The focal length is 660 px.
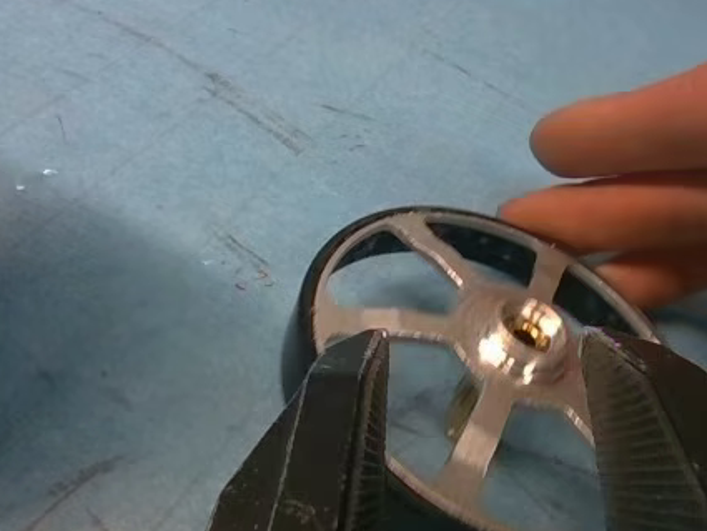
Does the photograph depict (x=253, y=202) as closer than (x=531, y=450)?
No

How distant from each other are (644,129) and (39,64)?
0.183 m

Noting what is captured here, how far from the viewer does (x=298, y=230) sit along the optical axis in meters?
0.180

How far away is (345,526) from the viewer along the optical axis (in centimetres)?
6.1

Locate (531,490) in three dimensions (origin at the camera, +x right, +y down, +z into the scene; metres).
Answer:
(0.038, 0.048, 0.137)

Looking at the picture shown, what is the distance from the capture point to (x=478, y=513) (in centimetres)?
11.0

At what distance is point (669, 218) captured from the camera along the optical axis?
0.484 feet

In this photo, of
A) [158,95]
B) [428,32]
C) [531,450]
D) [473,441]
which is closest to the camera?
[473,441]

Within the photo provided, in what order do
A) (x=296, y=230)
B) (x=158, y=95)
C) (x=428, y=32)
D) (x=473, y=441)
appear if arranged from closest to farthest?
(x=473, y=441) < (x=296, y=230) < (x=158, y=95) < (x=428, y=32)

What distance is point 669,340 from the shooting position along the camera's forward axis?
0.166m

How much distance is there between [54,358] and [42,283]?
0.074ft

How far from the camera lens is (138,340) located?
155 mm

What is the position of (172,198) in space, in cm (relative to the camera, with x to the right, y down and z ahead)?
(-4.9, -1.8, 18.4)

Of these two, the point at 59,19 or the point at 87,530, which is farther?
the point at 59,19

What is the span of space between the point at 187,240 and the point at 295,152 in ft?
0.147

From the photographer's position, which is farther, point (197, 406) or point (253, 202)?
point (253, 202)

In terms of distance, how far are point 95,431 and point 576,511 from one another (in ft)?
0.335

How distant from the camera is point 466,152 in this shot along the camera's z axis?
0.673 feet

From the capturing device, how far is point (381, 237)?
0.469ft

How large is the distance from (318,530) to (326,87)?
181 mm

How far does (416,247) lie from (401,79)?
10.5cm

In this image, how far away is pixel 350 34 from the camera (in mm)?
241

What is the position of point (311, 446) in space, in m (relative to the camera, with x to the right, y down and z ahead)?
(-0.004, 0.019, 0.070)
